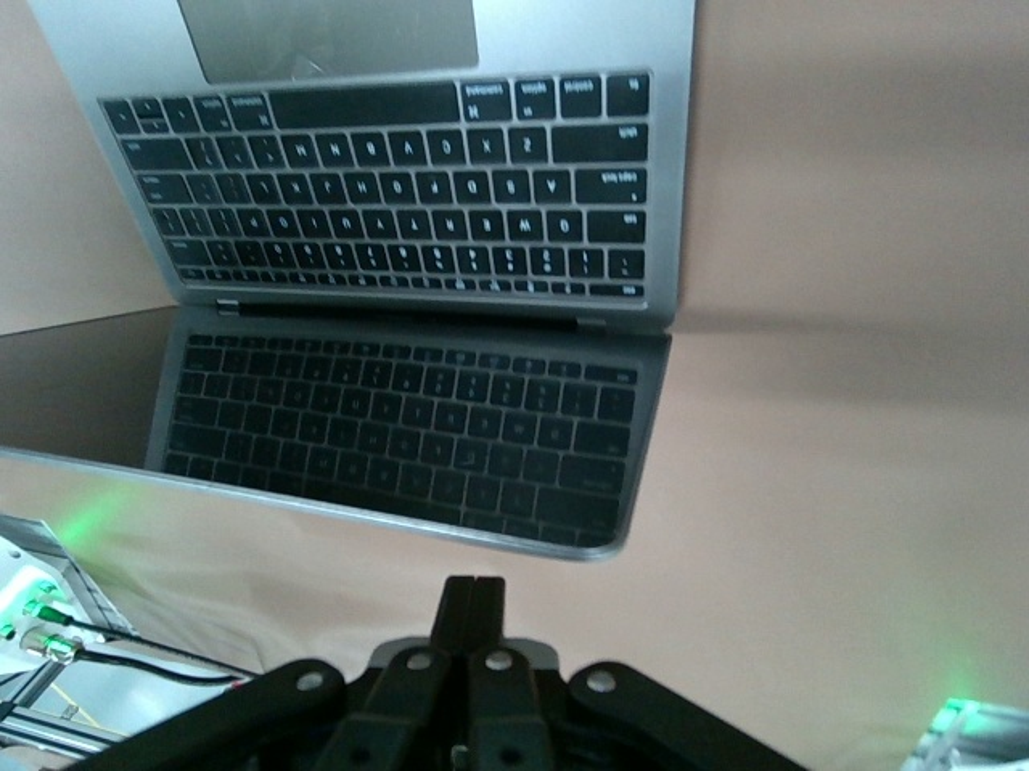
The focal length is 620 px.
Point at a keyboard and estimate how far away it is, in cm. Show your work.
Pixel: (479, 188)
Endpoints: (376, 87), (376, 291)
Size in pixels = 291 − 87 = 204 px
Real size ≈ 10.2 cm
Depth = focal length × real size ÷ size in pixels = 620 × 10.2 ÷ 204 = 31.0 cm
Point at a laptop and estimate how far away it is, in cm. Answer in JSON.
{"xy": [405, 208], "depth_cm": 29.9}
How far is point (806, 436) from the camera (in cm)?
32.9
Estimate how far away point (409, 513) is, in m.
0.228
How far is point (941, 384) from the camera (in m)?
0.293
